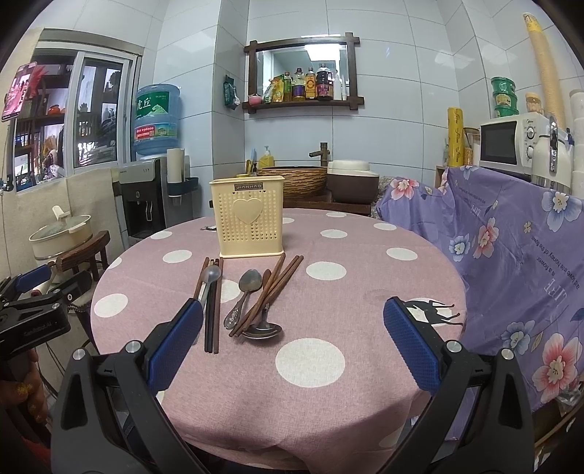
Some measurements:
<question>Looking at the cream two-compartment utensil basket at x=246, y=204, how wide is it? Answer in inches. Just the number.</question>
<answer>5.1</answer>
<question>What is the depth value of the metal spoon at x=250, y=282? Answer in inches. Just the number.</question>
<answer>13.1</answer>
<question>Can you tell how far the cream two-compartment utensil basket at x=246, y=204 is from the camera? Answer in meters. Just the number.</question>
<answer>0.414</answer>
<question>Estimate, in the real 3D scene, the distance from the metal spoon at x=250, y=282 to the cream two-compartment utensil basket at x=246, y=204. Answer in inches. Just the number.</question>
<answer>6.1</answer>
